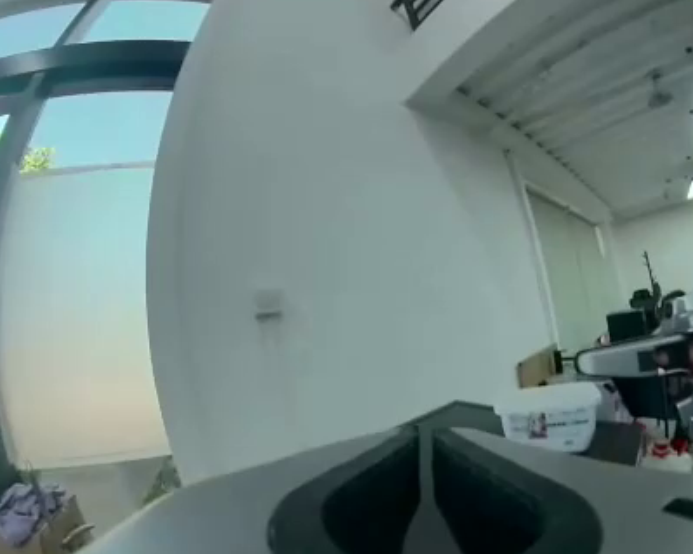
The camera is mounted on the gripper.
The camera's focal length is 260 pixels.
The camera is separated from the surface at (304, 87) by 114 cm.
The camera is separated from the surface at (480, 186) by 154 cm.
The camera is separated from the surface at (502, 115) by 170 cm.
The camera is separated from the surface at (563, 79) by 121 cm.
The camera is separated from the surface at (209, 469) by 69 cm.
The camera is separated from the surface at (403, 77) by 140 cm.
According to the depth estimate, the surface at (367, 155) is 120 cm from the camera.
